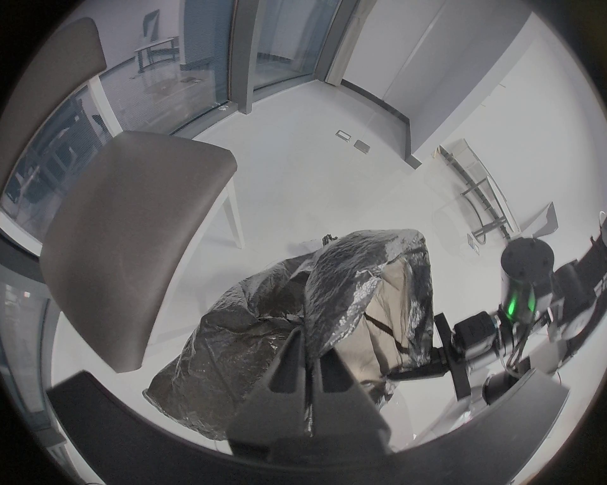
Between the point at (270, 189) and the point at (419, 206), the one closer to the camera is the point at (270, 189).
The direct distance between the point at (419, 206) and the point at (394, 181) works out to 28.0 cm.
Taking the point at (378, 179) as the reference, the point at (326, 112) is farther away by 18.4 cm.
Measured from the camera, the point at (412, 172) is 124.2 cm away.
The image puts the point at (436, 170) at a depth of 146.8 cm.
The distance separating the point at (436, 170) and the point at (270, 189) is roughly 191.9 cm.
